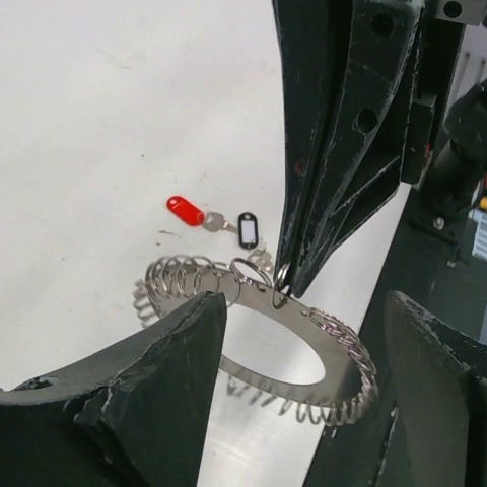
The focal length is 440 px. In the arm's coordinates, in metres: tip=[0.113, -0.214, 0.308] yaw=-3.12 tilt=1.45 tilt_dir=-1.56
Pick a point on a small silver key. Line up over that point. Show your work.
Small silver key: pixel (216, 223)
Spot straight below the gripper: (266, 442)
Offset right in the picture ≈ -0.067 m
Offset up in the picture ≈ 0.216 m
Picture right, in the arm's axes = (cos(yaw), sin(yaw)) = (cos(-3.12), sin(-3.12)) = (-1.000, -0.022)
Picture up, in the arm's axes = (-sin(yaw), cos(yaw)) = (0.022, -1.000)
Move = offset right × picture right + offset up × picture up = -0.067 × (-1.000, -0.022) + 0.216 × (0.022, -1.000) = (0.072, -0.215) m
New position = tip + move = (0.113, -0.214) + (0.072, -0.215) = (0.185, -0.429) m
Distance to move = √(0.072² + (-0.215)²) = 0.227 m
Lined up to begin with (within 0.02 m)? 0.227 ≥ 0.02, so no
